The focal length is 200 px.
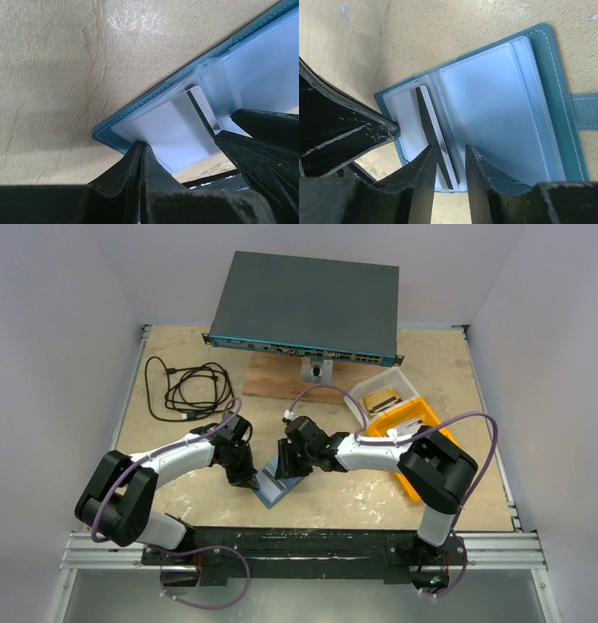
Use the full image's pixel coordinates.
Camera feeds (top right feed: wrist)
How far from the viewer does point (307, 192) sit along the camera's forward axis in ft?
0.105

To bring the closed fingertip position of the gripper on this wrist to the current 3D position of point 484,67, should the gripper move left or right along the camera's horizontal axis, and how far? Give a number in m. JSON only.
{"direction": "right", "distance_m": 0.021}

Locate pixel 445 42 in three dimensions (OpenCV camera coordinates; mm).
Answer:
(-2, -48, 140)

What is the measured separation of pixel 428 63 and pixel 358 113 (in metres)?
0.064

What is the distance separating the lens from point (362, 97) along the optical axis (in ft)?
0.697

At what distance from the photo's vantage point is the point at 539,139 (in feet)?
0.401

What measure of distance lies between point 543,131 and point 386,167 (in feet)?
0.591

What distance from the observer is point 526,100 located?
0.385 feet

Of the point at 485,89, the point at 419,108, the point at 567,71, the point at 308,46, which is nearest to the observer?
the point at 567,71

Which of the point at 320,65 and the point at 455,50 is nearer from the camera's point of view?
the point at 455,50

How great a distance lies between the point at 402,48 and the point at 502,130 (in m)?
0.099

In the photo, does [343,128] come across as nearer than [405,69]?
Yes

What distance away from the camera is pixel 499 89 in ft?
0.405

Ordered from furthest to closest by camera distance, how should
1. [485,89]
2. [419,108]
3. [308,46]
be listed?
[308,46], [419,108], [485,89]

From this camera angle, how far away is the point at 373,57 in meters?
0.183

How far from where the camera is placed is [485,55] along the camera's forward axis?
0.122 metres

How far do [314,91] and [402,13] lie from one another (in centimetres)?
8.2

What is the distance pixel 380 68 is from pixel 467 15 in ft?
0.308

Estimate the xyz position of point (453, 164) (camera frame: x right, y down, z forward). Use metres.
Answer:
(0.004, 0.043, 0.165)

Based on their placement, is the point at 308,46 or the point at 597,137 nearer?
the point at 597,137

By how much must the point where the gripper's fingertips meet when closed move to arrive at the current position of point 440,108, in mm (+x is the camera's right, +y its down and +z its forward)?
(-7, -31, 4)

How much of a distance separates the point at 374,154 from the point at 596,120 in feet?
0.713

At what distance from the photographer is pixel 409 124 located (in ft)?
0.575

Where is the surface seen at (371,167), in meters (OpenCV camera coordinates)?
(-0.097, 0.070, 0.254)

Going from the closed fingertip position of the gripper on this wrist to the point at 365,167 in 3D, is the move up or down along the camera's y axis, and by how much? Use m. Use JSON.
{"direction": "down", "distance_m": 0.044}

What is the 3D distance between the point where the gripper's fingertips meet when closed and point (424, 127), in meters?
0.032

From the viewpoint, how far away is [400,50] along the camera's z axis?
0.163m
